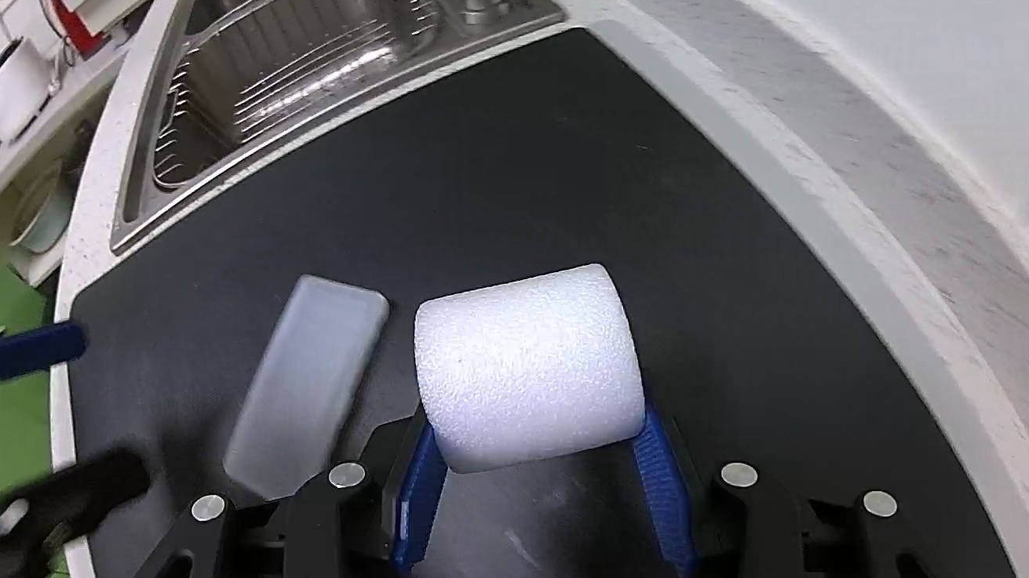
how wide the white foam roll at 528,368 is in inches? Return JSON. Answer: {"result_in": 1.8}
